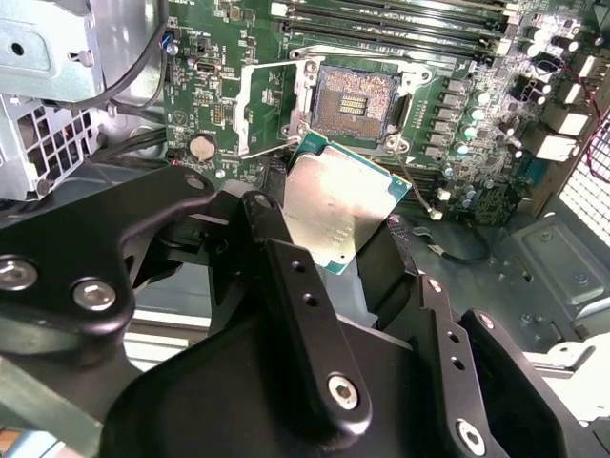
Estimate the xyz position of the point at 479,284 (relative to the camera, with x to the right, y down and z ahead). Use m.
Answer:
(0.132, 0.043, 0.282)

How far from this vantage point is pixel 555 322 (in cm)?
23.1

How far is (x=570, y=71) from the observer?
0.257m

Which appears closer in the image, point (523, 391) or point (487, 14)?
point (523, 391)

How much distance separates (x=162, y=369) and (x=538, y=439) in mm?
82

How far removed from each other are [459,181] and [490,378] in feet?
0.814

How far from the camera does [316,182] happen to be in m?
0.141

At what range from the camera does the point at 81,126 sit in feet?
0.953

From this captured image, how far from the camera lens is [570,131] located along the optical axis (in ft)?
0.863

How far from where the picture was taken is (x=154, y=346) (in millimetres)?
220

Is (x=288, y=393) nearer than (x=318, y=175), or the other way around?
(x=288, y=393)

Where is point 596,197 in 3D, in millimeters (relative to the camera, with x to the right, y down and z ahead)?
(197, -20, 251)

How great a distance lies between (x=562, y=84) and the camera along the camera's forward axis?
266mm

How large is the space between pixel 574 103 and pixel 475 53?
8.0 centimetres

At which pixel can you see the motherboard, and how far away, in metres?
(206, 87), 0.281 metres

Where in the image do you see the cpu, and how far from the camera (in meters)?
(335, 195), 0.144 meters

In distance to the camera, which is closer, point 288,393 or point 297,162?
point 288,393

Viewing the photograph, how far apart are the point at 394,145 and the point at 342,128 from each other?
4.3cm

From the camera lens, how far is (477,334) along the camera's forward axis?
0.107 m
